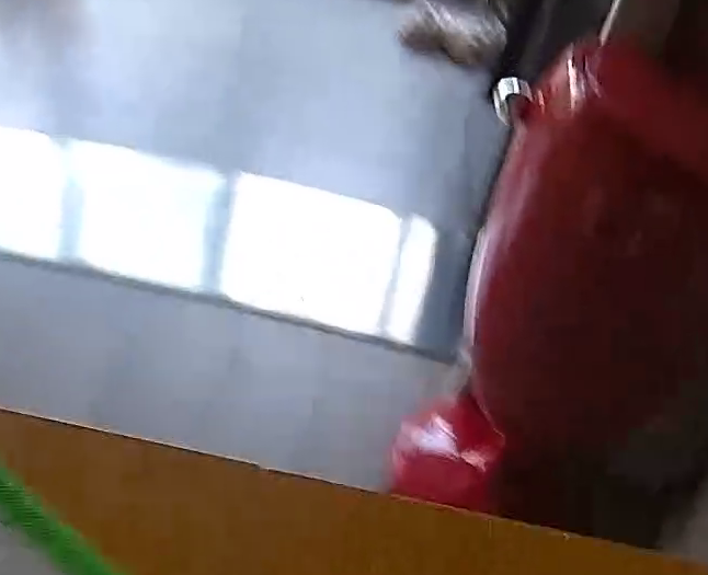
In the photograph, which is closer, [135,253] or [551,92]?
[551,92]

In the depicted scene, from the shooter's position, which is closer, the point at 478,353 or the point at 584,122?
the point at 584,122

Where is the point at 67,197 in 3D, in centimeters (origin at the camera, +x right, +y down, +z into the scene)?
(-47.3, -16.3, 132.2)

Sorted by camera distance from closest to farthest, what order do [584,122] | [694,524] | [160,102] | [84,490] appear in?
1. [84,490]
2. [584,122]
3. [694,524]
4. [160,102]

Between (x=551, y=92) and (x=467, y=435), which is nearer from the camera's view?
(x=551, y=92)

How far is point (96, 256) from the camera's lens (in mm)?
1217

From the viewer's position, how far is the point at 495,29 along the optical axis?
1.917m

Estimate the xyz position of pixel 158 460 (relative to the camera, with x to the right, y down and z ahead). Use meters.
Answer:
(-0.071, 0.063, 0.288)

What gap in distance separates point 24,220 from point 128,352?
346 millimetres

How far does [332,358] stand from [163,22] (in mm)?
1115

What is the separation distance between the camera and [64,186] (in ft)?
4.416

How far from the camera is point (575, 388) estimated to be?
692 millimetres

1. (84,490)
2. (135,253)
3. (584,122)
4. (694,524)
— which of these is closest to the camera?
(84,490)

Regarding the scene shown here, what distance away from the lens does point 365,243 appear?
1.373 meters

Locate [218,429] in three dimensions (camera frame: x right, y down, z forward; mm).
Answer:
(-171, 180, 1020)

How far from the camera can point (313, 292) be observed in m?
1.254

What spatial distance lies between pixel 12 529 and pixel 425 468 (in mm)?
741

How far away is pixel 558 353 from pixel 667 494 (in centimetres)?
38.5

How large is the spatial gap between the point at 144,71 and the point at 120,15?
306mm

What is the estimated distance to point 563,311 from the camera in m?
0.651

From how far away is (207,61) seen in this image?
1.751 meters

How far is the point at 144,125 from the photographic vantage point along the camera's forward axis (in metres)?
1.527

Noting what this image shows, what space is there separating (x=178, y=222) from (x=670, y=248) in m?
0.909
